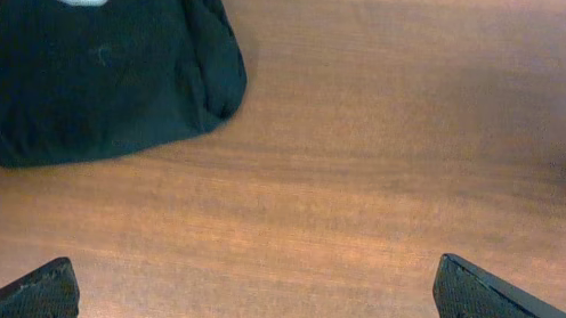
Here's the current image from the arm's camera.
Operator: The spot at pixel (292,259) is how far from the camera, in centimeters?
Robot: 36.9 centimeters.
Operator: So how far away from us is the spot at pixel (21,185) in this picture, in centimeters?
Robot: 39.4 centimeters.
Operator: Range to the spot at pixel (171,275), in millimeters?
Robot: 360 millimeters.
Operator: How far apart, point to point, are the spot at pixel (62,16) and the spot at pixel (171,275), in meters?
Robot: 0.354 meters.
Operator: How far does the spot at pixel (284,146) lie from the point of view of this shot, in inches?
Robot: 16.5 inches.
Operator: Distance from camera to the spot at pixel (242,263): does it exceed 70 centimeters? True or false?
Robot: False.
